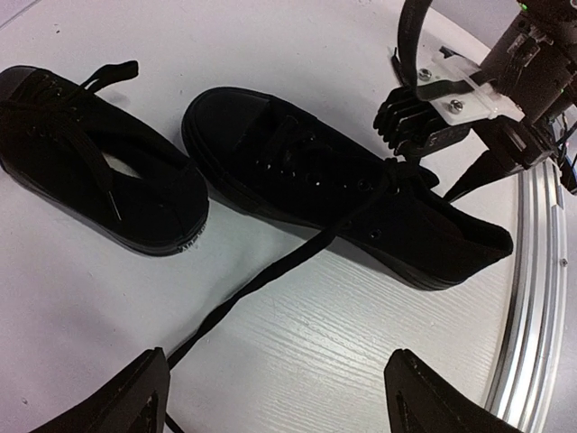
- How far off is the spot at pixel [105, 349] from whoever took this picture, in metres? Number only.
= 0.162
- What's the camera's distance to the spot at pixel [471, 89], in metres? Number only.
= 0.131
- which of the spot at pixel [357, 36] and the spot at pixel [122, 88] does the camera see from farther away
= spot at pixel [357, 36]
